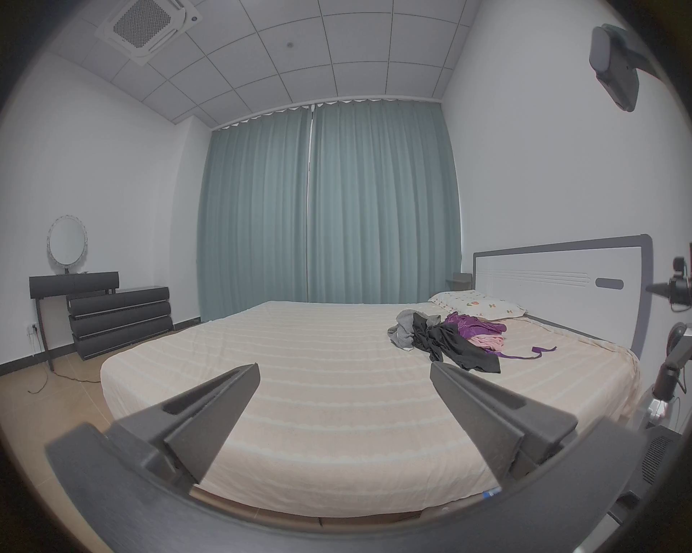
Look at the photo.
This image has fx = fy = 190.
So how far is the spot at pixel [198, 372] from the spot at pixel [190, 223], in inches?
Looks like 96.3 inches.

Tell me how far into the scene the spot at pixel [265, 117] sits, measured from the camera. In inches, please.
Looks like 77.4 inches.

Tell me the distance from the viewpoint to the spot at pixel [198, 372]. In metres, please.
0.453 metres.

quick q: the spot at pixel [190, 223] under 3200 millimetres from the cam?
Yes.

